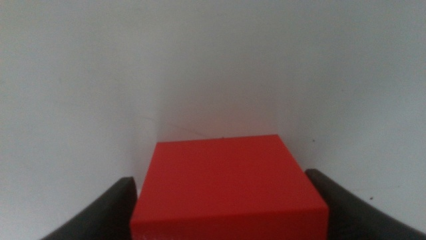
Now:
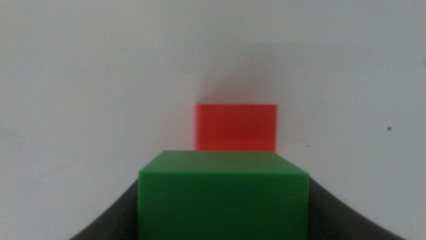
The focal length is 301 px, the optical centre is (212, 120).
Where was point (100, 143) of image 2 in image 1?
[15, 214]
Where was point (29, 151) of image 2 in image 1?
out of view
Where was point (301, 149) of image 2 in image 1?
[369, 194]
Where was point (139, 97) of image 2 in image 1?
[67, 131]
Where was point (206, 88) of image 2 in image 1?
[194, 104]
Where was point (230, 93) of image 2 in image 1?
[242, 109]
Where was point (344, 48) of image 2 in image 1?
out of view
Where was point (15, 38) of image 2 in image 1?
out of view
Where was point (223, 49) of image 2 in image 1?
[226, 23]
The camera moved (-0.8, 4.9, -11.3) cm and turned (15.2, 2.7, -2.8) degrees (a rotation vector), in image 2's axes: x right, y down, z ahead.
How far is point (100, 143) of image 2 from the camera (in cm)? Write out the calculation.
Match in image 1: (15, 214)
Lens distortion: small
Corrected for the turn = (15, 214) rotated by (-15.2, -2.7, 2.8) degrees = (-41, 305)
Disparity in y = 305 - 143 = 162 px
Pixels from centre = 305 - 120 = 185 px
Depth = (focal length * move down - pixels from centre * move ahead) / disparity = (301 * 4.9 - 185 * (-11.3)) / 162 = (1474.9 - (-2090.5)) / 162 = 3565.4 / 162 = 22.0 cm
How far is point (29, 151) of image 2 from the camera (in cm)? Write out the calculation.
Match in image 1: out of view, so can't triangulate
Depth by eye ≈ 21.3 cm
